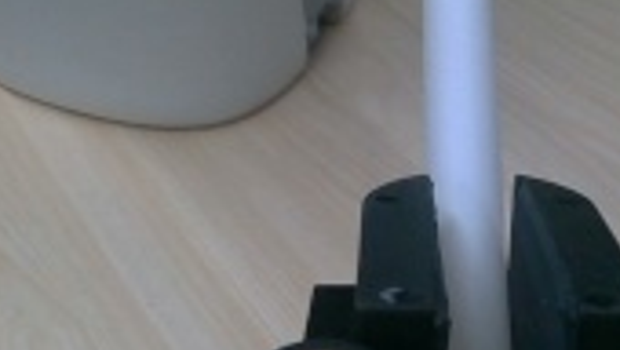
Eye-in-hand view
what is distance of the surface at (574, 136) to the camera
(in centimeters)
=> 33.1 centimeters
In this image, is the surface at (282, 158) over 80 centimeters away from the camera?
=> No
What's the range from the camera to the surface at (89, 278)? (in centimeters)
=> 30.7 centimeters
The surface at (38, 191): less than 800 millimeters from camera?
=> Yes
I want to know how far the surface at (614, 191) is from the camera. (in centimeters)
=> 30.8 centimeters
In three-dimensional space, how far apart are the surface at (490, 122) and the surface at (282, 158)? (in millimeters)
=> 221 millimeters
